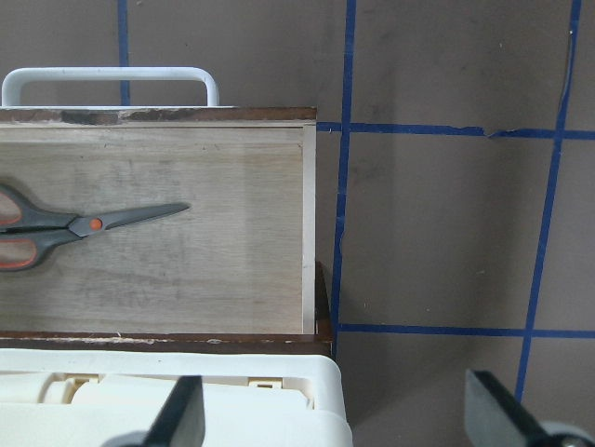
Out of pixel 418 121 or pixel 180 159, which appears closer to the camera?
pixel 180 159

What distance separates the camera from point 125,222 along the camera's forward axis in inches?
14.72

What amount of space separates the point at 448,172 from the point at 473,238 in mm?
83

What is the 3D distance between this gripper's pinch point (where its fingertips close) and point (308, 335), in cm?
14.9

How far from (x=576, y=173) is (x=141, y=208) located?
1.515ft

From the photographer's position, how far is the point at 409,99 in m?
0.47

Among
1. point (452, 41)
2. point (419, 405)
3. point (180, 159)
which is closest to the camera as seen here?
point (180, 159)

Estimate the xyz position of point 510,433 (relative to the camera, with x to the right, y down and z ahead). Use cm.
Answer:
(5.6, 5.5, 11.4)

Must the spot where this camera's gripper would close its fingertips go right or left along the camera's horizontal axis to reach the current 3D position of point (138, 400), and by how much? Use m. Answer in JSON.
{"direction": "left", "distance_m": 0.106}

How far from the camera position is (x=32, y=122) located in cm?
30.0

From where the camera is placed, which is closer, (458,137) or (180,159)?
(180,159)

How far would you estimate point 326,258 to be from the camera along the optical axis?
0.50 meters

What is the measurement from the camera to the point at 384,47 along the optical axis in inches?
17.97

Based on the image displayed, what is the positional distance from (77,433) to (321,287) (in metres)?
0.25

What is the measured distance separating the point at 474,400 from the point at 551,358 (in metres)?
0.48

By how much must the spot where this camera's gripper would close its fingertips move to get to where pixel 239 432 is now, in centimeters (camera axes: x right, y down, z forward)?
(-4.3, 5.1, 6.5)

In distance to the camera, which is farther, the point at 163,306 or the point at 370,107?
the point at 370,107

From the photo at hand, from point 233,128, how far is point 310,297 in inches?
5.70

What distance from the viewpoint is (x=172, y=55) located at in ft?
1.51

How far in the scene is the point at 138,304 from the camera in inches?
15.07

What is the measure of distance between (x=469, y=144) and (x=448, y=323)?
212 mm

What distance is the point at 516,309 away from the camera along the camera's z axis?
515mm

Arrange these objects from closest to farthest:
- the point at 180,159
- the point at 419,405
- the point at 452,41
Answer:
the point at 180,159
the point at 452,41
the point at 419,405

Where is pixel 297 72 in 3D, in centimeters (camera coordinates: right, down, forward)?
(-0.1, -16.4, 46.3)

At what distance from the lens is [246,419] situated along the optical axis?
0.23 meters

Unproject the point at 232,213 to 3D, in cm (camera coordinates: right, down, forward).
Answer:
(-5.7, -1.0, 37.4)

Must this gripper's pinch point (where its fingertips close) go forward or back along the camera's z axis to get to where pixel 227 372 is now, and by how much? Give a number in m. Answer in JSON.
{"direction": "forward", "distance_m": 0.119}
